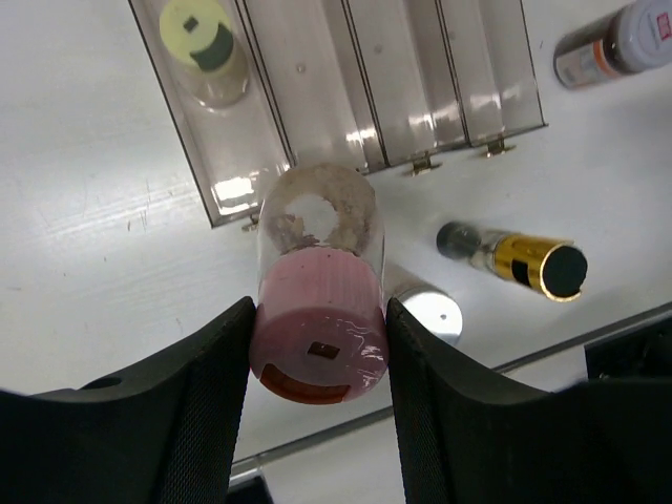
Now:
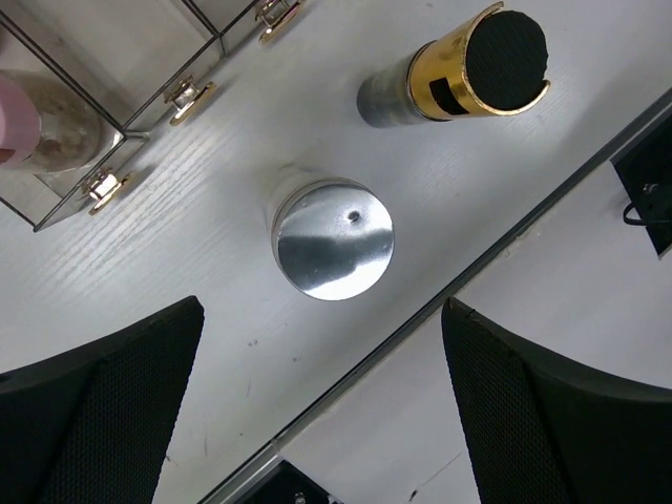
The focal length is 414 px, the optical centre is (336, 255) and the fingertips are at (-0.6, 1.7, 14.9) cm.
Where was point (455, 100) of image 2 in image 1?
[527, 276]
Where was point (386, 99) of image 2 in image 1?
[469, 246]
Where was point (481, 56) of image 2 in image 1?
[553, 263]
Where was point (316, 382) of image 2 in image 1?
[304, 425]
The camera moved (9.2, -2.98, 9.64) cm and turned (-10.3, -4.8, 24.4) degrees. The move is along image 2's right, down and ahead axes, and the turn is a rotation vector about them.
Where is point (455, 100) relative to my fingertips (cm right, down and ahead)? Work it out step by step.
Match in image 1: (527, 276)
Lens distortion: small
With the camera's turn undone = (527, 276) rotated by (10.3, 4.8, -24.4) degrees = (550, 108)
Shift in x = 550 - 455 = 95 px
Pixels from centre = 550 - 336 = 214 px
Depth = (focal length * move right - pixels from centre * move ahead) / shift = (414 * 9.2 - 214 * 9.64) / 95 = (3808.8 - 2062.96) / 95 = 1745.84 / 95 = 18.4 cm
Right of the camera = (x - centre x) * depth / focal length = (455 - 336) * 18.4 / 414 = 5.3 cm
Down from the camera = (y - centre y) * depth / focal length = (100 - 255) * 18.4 / 414 = -6.9 cm
Offset = (right, down, depth) - fingertips = (5.3, -6.9, 18.4) - (-0.6, 1.7, 14.9) = (5.9, -8.6, 3.5) cm
Between the fingers? no
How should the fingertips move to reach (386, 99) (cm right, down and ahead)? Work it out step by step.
Match in image 1: (469, 246)
Lens distortion: small
With the camera's turn undone = (469, 246) rotated by (10.3, 4.8, -24.4) degrees = (480, 105)
Shift in x = 480 - 386 = 94 px
Pixels from centre = 480 - 336 = 144 px
Depth = (focal length * move right - pixels from centre * move ahead) / shift = (414 * 9.2 - 144 * 9.64) / 94 = (3808.8 - 1388.16) / 94 = 2420.64 / 94 = 25.8 cm
Right of the camera: about 3.2 cm
Down from the camera: about -9.8 cm
Offset = (right, down, depth) - fingertips = (3.2, -9.8, 25.8) - (-0.6, 1.7, 14.9) = (3.8, -11.5, 10.9) cm
Between the fingers? no
